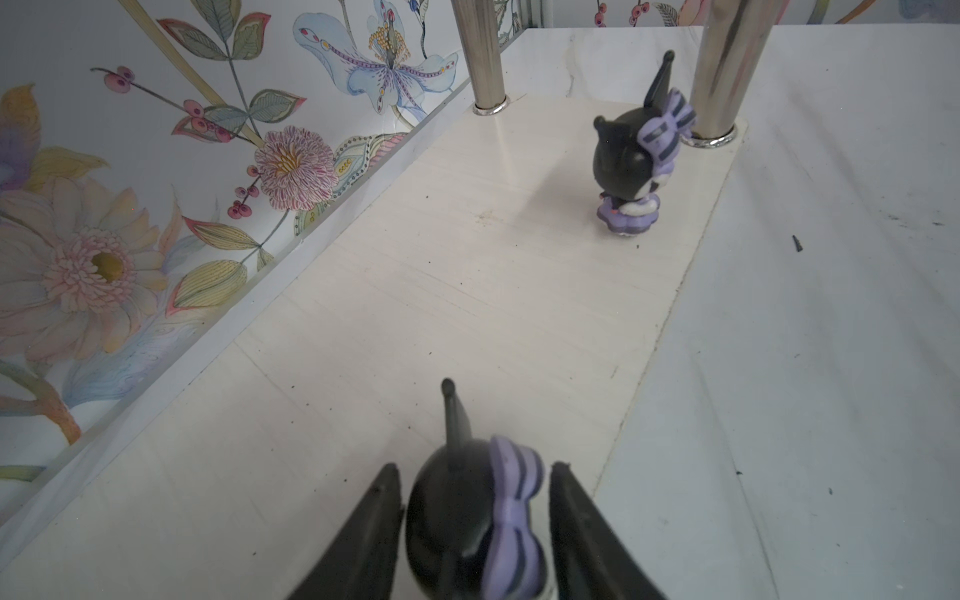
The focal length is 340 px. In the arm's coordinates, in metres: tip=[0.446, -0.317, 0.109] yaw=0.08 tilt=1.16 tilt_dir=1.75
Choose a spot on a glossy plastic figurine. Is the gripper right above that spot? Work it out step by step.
Glossy plastic figurine: pixel (468, 523)
Where the gripper would land: (472, 486)
Offset right in the picture ≈ 0.003 m
Offset up in the picture ≈ -0.010 m
Picture right, in the arm's axes = (cos(yaw), sin(yaw)) = (cos(0.08), sin(0.08)) = (0.997, 0.080)
Picture up, in the arm's axes = (-sin(yaw), cos(yaw)) = (-0.080, 0.997)
Move = offset right × picture right + offset up × picture up = 0.003 × (0.997, 0.080) + (-0.010) × (-0.080, 0.997) = (0.004, -0.010) m
Goal = tip + move = (0.446, -0.317) + (0.004, -0.010) = (0.450, -0.327) m
Length of the move = √(0.004² + (-0.010)²) = 0.011 m
Lined up (within 0.02 m)? 0.011 < 0.02, so yes
